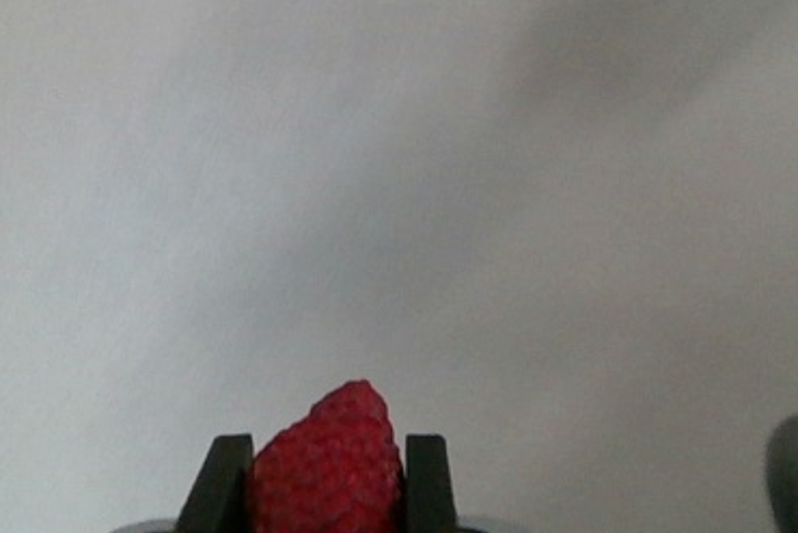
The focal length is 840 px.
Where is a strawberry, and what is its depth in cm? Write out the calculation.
Location: (326, 514)
Endpoints: (249, 510), (402, 504)
Span in the image = sqrt((402 - 249)^2 + (510 - 504)^2) = 153 px
Actual span ≈ 2.6 cm
Distance = focal length * actual span / span in the image = 840 * 2.6 / 153 = 14.3 cm
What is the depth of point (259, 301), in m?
0.280
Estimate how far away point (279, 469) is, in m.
0.143
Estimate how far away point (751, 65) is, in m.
0.222
